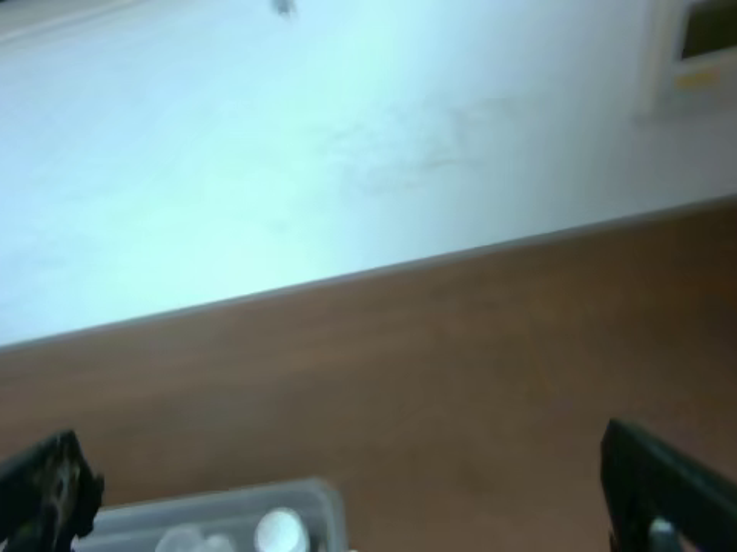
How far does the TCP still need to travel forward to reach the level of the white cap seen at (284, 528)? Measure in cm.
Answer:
14.0
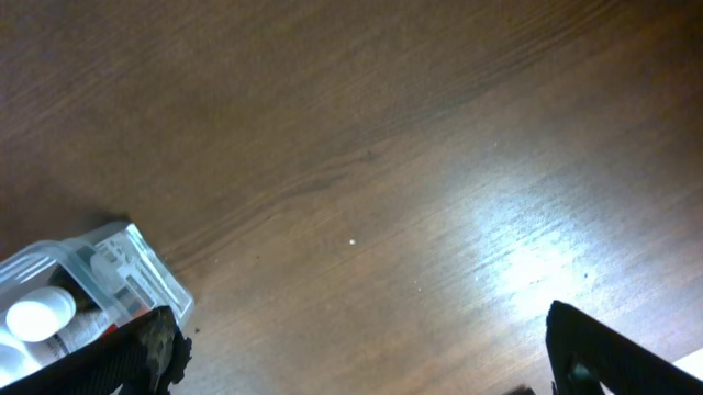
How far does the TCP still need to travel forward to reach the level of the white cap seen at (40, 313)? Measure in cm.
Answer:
9.9
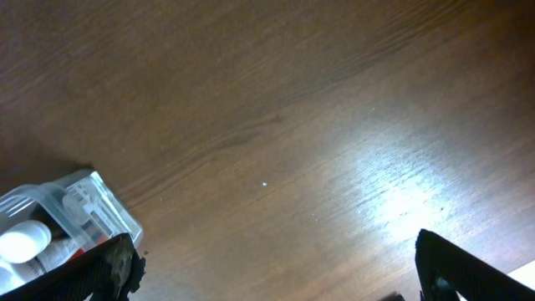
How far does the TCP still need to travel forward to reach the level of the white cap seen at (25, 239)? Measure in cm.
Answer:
9.6
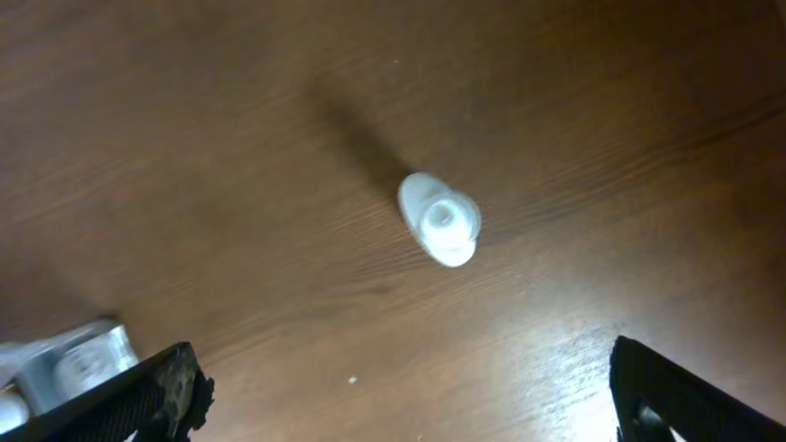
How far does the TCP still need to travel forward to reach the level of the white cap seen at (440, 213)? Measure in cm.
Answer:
11.8
